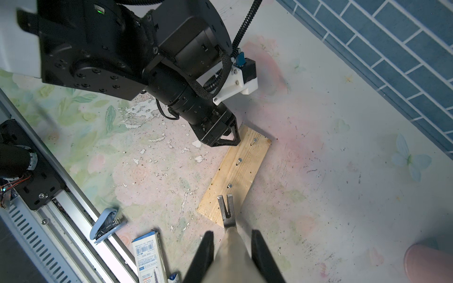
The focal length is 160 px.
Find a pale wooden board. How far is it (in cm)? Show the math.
Pixel: (238, 175)
Edge pixels: (212, 220), (259, 133)
Size in the image = sqrt((259 - 212)^2 + (220 - 133)^2) = 99 px
Actual size: about 20.2 cm
Depth = focal length * actual size / size in the image = 160 * 20.2 / 99 = 32.6 cm
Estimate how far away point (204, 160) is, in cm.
38.4
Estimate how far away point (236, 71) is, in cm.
24.3
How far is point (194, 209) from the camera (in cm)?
36.0
